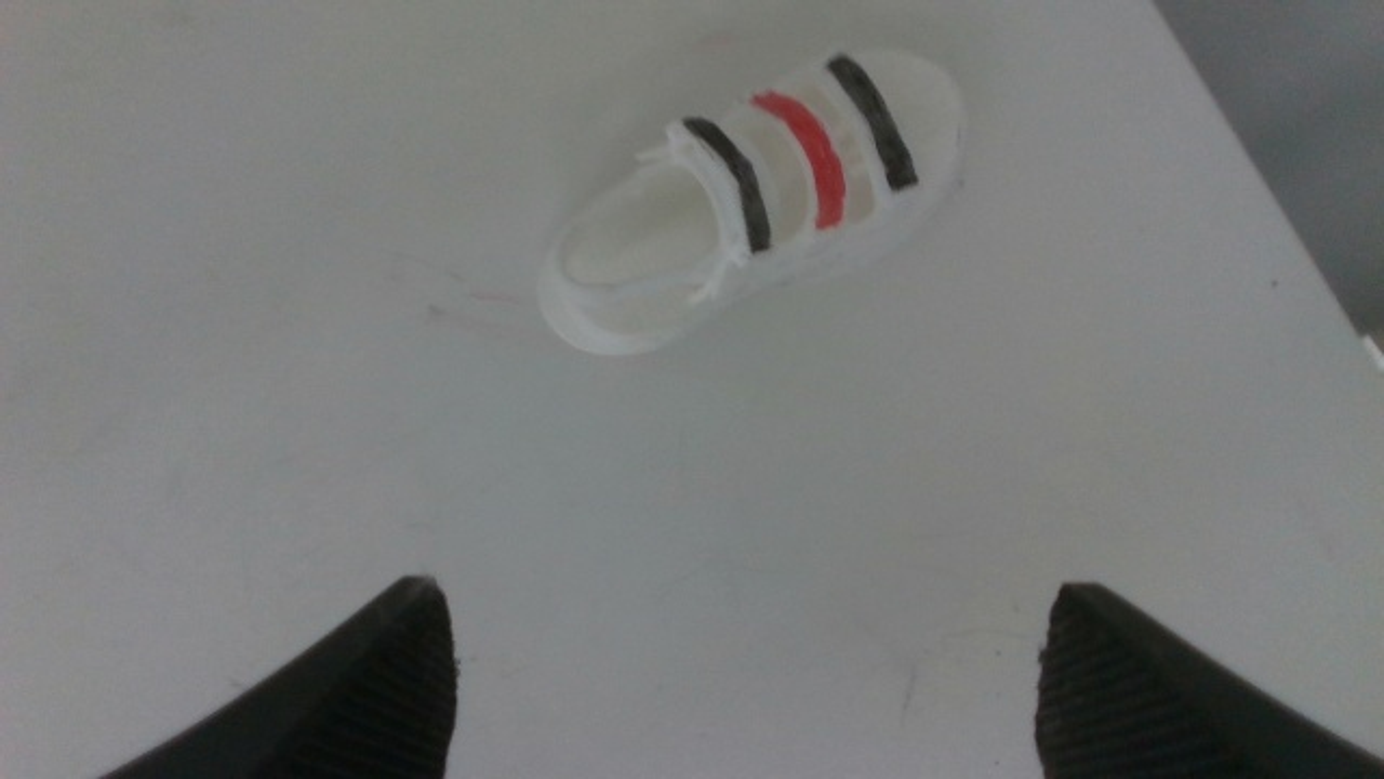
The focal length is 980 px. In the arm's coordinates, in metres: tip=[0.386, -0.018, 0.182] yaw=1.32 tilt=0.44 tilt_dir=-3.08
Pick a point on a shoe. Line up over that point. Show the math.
Shoe: at (744, 195)
Going straight down, the gripper lands at: (800, 531)
Error right in the image ≈ -0.012 m
Error up in the image ≈ 0.088 m
Image right, in the arm's axes = (cos(yaw), sin(yaw)) = (cos(1.32), sin(1.32)) = (0.248, 0.969)
Image up, in the arm's axes = (-sin(yaw), cos(yaw)) = (-0.969, 0.248)
Move = error right · image right + error up · image up = -0.012 · (0.248, 0.969) + 0.088 · (-0.969, 0.248) = (-0.088, 0.010) m
Goal = tip + move = (0.386, -0.018) + (-0.088, 0.010) = (0.298, -0.008) m
Length of the move = √((-0.088)² + 0.010²) = 0.089 m
Already lined up (within 0.02 m)? 0.089 ≥ 0.02, so no
